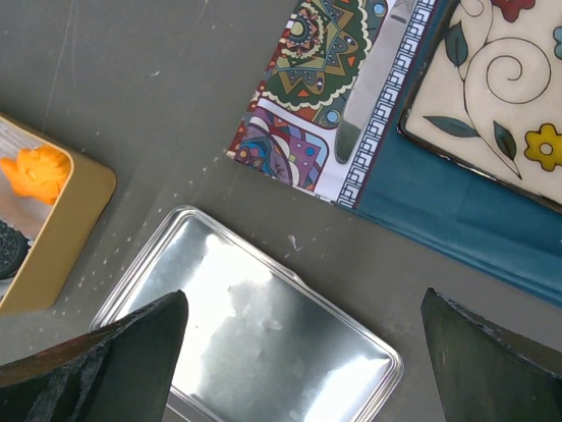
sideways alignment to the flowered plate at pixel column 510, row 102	right by 14.0 centimeters
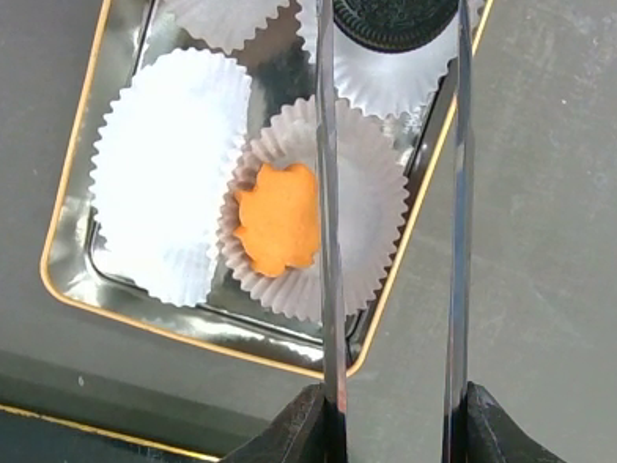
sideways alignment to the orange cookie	left by 4.5 centimeters
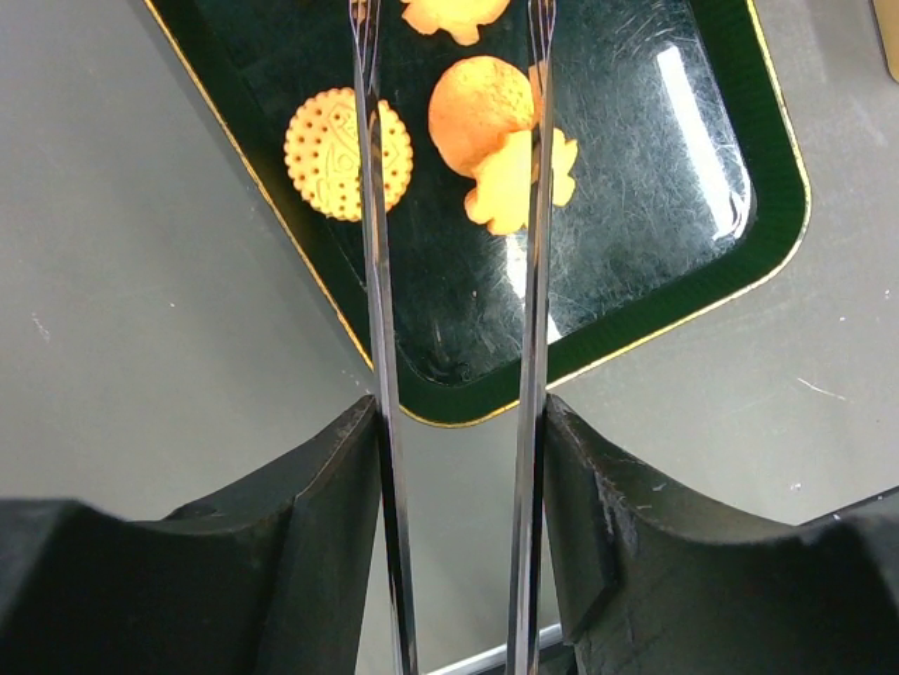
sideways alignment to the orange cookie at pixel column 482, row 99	right by 0.7 centimeters
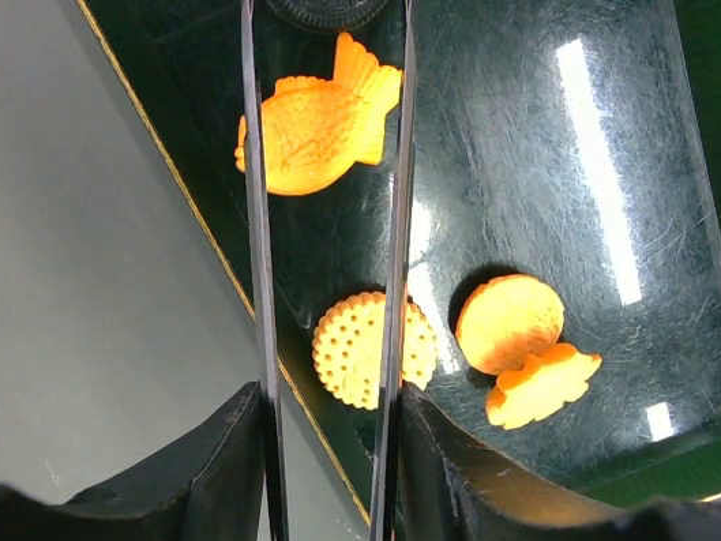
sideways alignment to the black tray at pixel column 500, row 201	right by 6.2 centimeters
